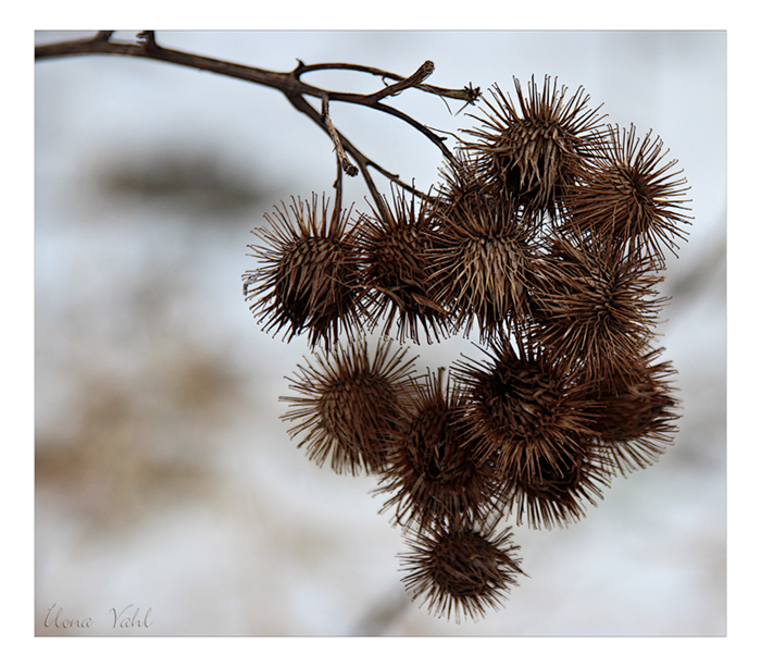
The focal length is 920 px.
Q1. Depth estimate for the spiky seed pod @ [436, 461], please.
A. 0.187 metres
B. 0.115 metres
A1. A.

Q2. Looking at the picture, what's the actual width of the spiky seed pod @ [436, 461]?
A. 0.016 metres
B. 0.030 metres
A2. B.

Q3. dist the spiky seed pod @ [436, 461] to the thin branch fork @ [286, 86]?
A. 0.048 metres
B. 0.014 metres
C. 0.026 metres
D. 0.090 metres
A3. D.

